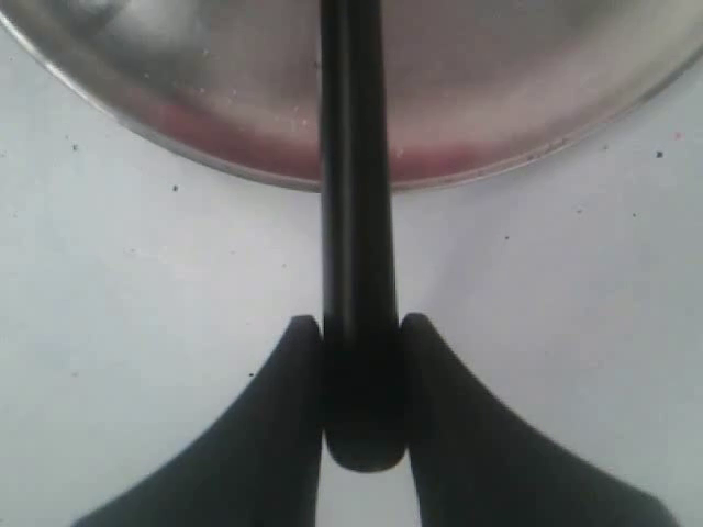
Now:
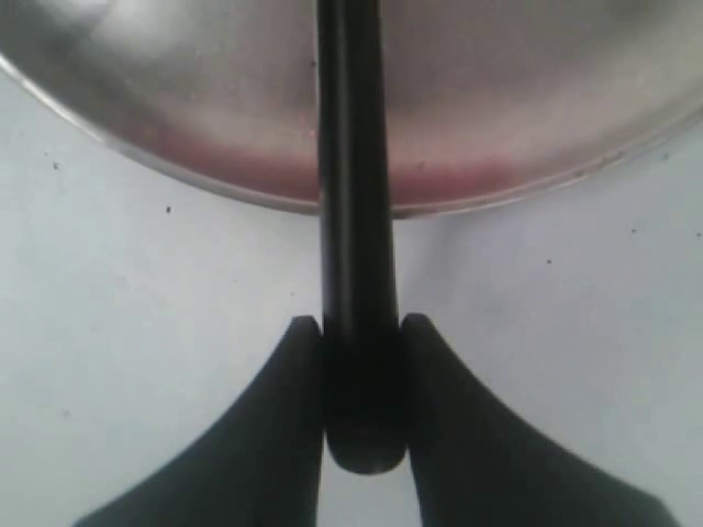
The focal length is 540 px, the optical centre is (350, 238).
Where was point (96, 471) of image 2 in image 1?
[103, 426]
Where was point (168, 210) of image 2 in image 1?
[175, 188]
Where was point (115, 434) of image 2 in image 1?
[122, 391]
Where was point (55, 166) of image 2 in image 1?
[74, 147]
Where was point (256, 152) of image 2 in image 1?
[255, 134]
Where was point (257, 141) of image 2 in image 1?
[256, 125]
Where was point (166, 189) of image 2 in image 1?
[173, 168]
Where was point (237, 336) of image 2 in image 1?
[235, 301]
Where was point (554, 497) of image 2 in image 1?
on the gripper
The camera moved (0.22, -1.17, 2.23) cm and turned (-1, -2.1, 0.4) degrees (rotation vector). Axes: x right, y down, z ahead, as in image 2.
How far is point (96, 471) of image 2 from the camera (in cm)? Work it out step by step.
Same point in image 1: (103, 426)
Lens distortion: small
Corrected for the turn = (103, 426) rotated by (1, 2.1, -0.4) degrees = (129, 414)
Parallax in y = 414 - 471 = -57 px
Pixels from centre = 414 - 238 = 176 px
Depth = (focal length * move down - pixels from centre * move ahead) / parallax = (540 * (-1.17) - 176 * 2.23) / (-57) = (-631.8 - 392.48) / (-57) = -1024.28 / (-57) = 18.0 cm
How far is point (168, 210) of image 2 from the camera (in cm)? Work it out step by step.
Same point in image 1: (175, 188)
Lens distortion: small
Corrected for the turn = (175, 188) rotated by (1, 2.1, -0.4) degrees = (196, 180)
Parallax in y = 180 - 210 = -30 px
Pixels from centre = 180 - 238 = -58 px
Depth = (focal length * move down - pixels from centre * move ahead) / parallax = (540 * (-1.17) - (-58) * 2.23) / (-30) = (-631.8 - (-129.34)) / (-30) = -502.46 / (-30) = 16.7 cm
